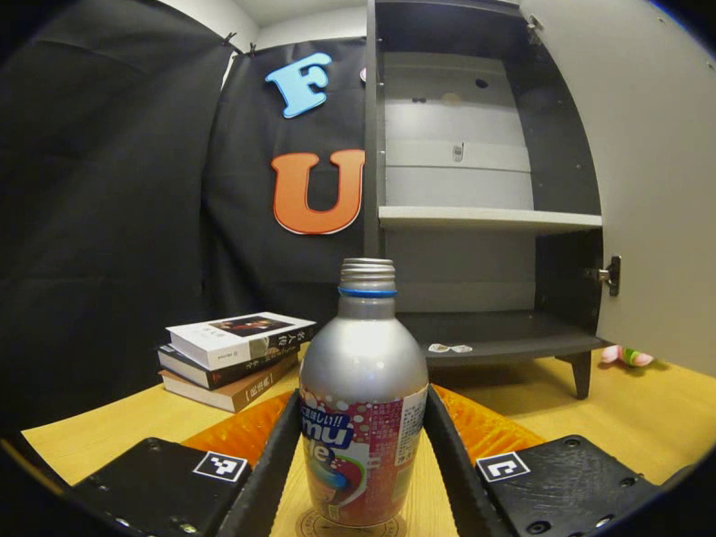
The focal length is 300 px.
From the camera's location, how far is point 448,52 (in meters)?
0.556

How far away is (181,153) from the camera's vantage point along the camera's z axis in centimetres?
73.3

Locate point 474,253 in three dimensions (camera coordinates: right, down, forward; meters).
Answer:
(0.238, -0.034, 0.561)

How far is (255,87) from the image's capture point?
85.5 cm

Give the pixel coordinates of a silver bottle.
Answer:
[363,360]

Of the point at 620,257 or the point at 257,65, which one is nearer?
the point at 620,257

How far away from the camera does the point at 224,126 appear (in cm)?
84.1

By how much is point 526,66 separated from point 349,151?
0.565m

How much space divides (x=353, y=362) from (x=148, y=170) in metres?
0.890

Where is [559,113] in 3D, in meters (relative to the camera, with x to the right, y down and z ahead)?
(0.367, -0.323, 0.364)

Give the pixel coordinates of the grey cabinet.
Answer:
(483, 219)

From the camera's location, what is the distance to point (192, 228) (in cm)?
79.0

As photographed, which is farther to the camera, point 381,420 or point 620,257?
point 620,257

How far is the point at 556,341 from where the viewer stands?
0.322m

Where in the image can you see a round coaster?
[351,535]

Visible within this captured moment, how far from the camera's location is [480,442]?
0.276ft

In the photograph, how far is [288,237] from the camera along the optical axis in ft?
2.651

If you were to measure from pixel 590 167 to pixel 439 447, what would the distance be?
471mm

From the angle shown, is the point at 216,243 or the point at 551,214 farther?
the point at 216,243

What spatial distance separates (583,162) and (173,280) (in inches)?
39.92
